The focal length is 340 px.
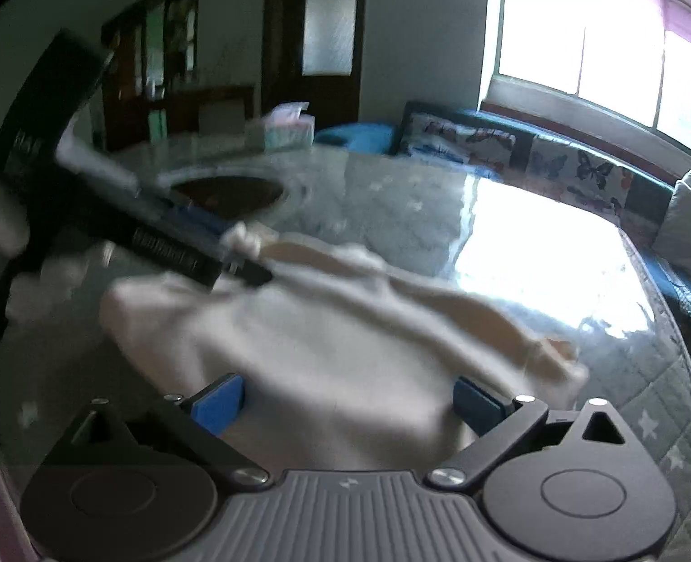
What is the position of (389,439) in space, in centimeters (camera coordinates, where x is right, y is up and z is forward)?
(1.8, -6.3, 12.4)

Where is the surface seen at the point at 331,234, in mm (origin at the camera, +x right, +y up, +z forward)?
(-14, 46, 329)

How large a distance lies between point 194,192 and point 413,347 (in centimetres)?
39.9

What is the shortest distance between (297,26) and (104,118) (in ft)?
10.225

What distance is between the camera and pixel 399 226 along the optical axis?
0.355m

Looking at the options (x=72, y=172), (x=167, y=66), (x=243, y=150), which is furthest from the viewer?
(x=167, y=66)

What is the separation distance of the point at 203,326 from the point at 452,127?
72.62 inches

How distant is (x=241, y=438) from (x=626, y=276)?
1.443ft

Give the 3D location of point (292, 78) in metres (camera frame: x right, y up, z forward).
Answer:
(-0.437, 1.672, 2.394)

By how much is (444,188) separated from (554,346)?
354mm

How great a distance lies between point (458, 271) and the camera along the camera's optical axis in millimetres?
286

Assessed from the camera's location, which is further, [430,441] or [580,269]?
[580,269]

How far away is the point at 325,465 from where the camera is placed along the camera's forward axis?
0.110 m

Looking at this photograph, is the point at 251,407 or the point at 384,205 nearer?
the point at 251,407

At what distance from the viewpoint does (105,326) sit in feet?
0.581

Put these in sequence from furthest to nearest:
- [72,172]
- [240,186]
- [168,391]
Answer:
[240,186] > [168,391] > [72,172]

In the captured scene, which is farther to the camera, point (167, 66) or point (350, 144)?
point (167, 66)

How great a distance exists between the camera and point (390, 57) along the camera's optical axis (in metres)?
1.779

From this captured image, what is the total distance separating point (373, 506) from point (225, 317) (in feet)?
0.525

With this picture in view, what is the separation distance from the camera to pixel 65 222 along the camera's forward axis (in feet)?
0.363

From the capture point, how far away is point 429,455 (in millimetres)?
110

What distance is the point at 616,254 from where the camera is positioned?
359 mm

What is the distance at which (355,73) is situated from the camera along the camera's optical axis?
1.938 meters
